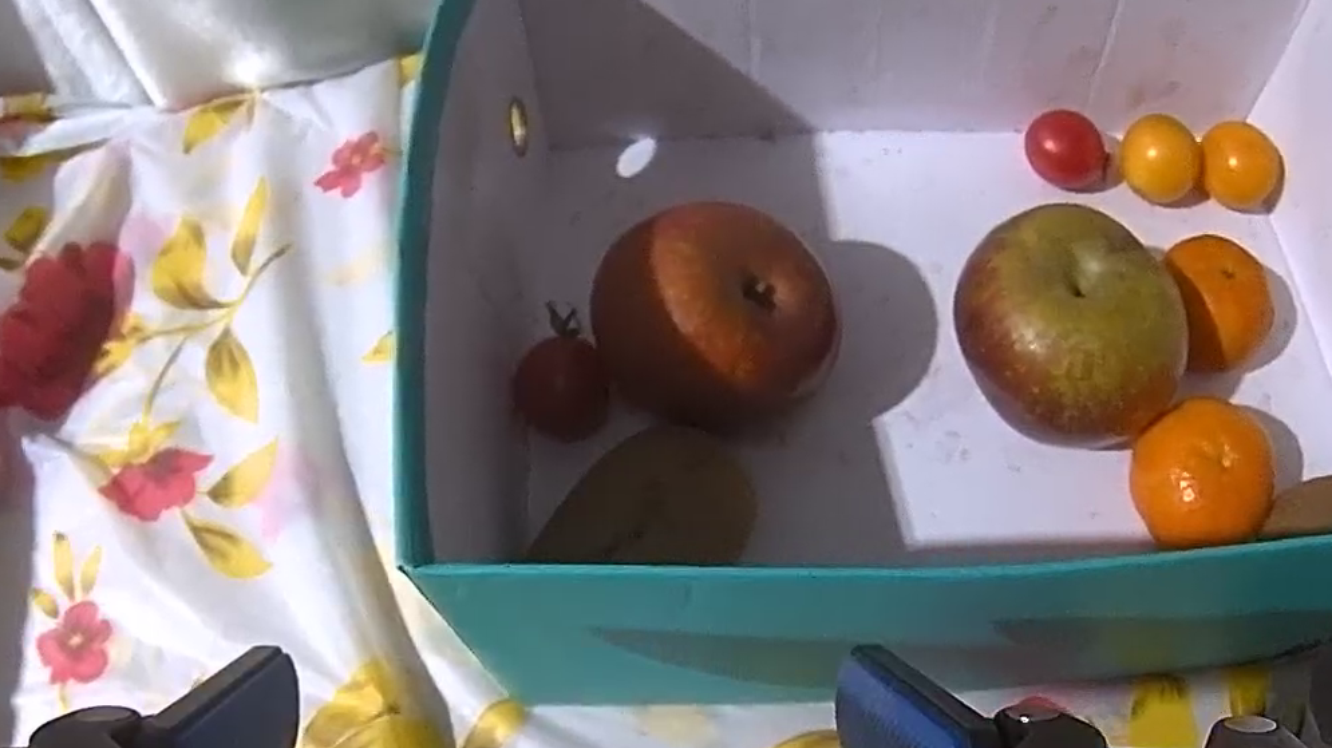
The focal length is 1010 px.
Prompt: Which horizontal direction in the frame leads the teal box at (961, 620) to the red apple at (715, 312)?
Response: left

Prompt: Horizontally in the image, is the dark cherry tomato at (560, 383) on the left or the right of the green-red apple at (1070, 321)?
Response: left

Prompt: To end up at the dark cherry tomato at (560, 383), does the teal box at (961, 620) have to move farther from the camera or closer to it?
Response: farther

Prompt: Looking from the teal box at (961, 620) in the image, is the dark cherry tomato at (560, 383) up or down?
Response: up

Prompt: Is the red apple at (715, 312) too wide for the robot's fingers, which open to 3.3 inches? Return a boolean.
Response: false

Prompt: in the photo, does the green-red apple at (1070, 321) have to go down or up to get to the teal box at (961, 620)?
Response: down

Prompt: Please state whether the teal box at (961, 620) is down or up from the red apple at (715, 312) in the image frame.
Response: down

